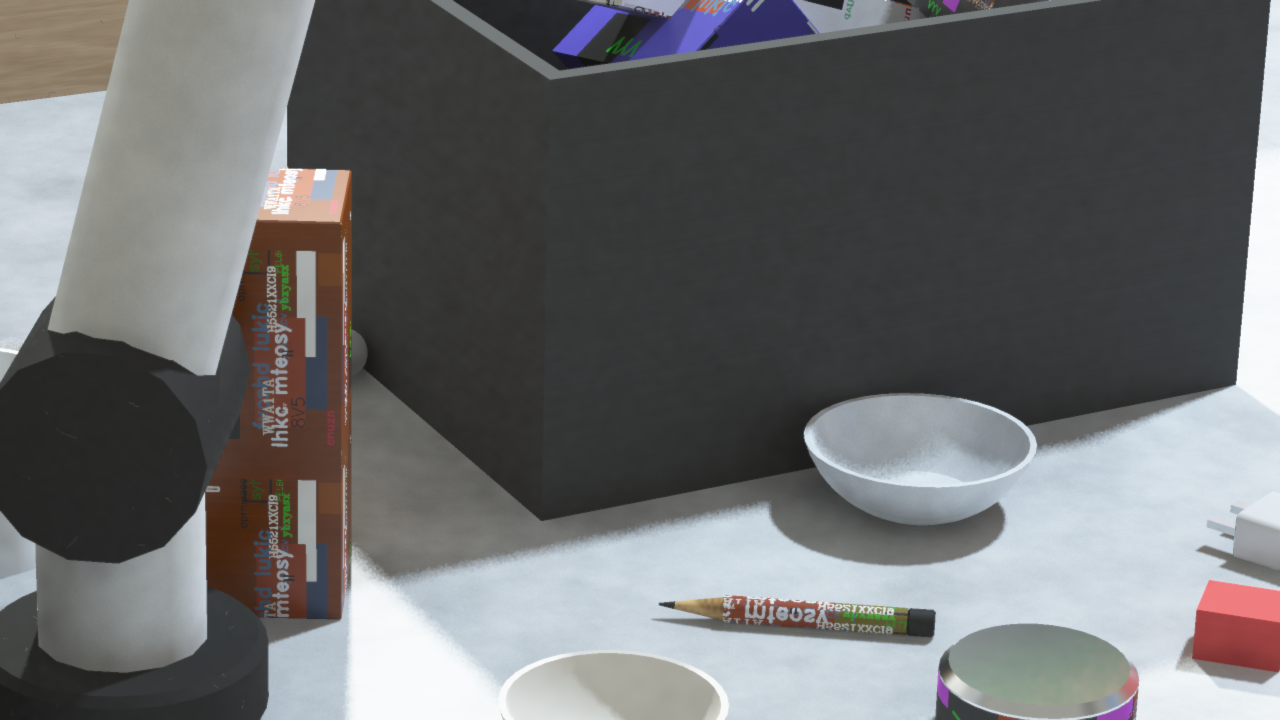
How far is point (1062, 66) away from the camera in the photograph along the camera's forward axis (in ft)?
6.62

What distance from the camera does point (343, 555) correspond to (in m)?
1.87

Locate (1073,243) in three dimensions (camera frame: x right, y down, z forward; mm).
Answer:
(214, -58, 2060)

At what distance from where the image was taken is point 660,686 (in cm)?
177.1

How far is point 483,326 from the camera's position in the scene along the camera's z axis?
199.2cm

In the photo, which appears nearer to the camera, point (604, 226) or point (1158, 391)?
point (604, 226)

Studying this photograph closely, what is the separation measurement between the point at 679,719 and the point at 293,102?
0.53 meters

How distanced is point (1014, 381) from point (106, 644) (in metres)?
0.54

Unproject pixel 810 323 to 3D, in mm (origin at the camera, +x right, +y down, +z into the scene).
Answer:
(82, -18, 2002)

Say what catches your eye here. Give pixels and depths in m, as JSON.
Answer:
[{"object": "bowl", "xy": [919, 455], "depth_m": 2.028}, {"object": "box", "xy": [291, 409], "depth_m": 1.826}]

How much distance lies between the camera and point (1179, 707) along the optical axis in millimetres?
1810

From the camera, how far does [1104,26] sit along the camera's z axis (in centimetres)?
202.1

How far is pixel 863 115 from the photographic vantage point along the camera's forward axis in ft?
6.47

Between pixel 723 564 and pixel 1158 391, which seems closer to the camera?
pixel 723 564

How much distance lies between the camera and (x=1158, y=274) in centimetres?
209.3

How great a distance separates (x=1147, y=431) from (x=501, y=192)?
1.198ft

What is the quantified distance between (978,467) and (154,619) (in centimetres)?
46.5

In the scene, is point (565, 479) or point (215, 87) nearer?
point (215, 87)
